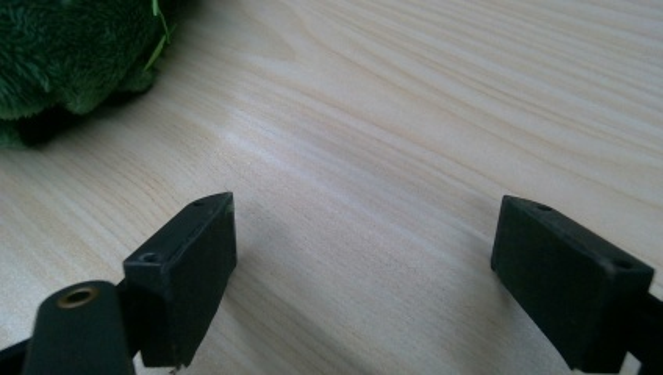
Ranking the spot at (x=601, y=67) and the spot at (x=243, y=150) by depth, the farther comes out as the spot at (x=601, y=67).
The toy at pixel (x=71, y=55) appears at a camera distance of 0.110 m.
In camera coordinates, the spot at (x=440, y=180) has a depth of 0.119 m.
